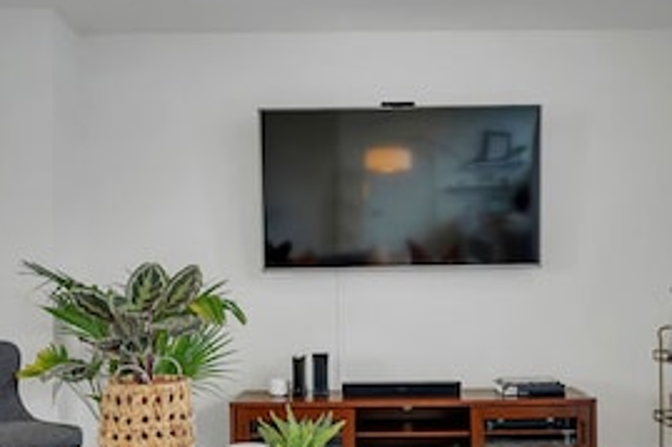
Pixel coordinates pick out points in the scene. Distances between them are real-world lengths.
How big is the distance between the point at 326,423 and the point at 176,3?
8.35 feet

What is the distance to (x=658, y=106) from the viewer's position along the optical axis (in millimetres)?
4302

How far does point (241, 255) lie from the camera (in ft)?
14.0

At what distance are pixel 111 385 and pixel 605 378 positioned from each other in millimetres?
3019

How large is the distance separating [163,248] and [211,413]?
0.95 meters

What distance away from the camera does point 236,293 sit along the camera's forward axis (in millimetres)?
4256

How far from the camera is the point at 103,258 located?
4.26 m

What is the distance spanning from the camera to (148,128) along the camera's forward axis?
4.34 meters

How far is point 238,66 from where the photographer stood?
4368mm

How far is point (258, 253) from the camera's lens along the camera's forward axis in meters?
4.26

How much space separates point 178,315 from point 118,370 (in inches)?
9.0

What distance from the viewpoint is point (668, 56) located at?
14.2ft

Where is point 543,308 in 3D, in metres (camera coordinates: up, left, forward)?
(-0.48, -1.16, 4.20)

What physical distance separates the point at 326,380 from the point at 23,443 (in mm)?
1498

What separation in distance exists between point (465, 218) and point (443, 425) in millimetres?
1123

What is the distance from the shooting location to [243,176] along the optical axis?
4310 mm

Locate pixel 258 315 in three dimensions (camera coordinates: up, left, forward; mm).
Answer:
(-527, 430, 4225)

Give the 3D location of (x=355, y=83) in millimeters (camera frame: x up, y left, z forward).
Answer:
(765, -116, 4352)
